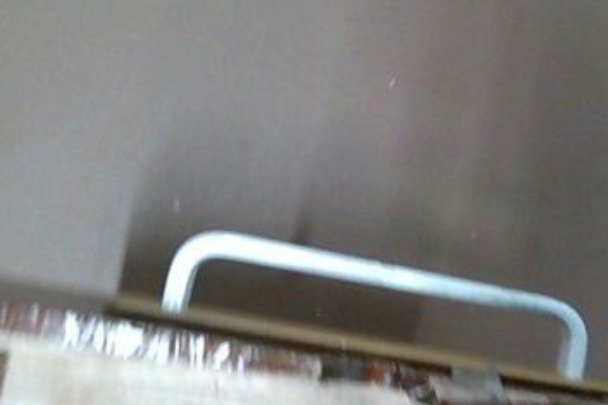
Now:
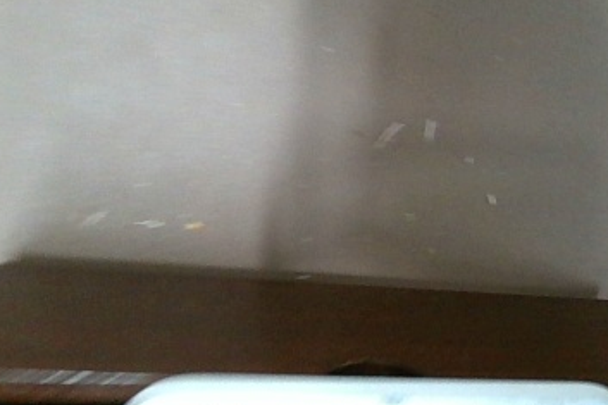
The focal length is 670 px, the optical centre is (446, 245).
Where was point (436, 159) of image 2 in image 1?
out of view
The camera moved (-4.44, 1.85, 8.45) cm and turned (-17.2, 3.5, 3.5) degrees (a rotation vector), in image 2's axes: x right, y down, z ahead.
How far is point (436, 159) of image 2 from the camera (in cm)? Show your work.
Match in image 1: out of view, so can't triangulate
Depth ~ 33.7 cm
